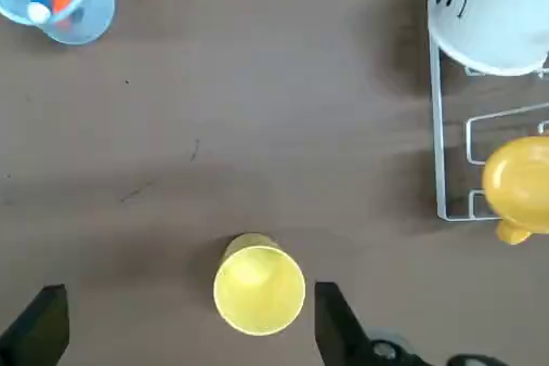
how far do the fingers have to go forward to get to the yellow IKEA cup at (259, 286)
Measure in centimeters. 22.9 cm.
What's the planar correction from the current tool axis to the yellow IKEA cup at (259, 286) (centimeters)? Right: 4.7 cm; down: 11.3 cm.
